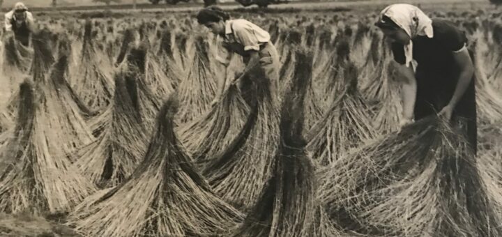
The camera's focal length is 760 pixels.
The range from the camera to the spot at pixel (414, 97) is 4.511 m.
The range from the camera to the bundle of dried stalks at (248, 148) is 4.561 m.
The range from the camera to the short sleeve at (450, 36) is 4.517 m.
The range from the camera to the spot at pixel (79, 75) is 4.919 m.
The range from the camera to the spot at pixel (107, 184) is 4.651 m.
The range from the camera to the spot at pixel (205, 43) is 4.794 m.
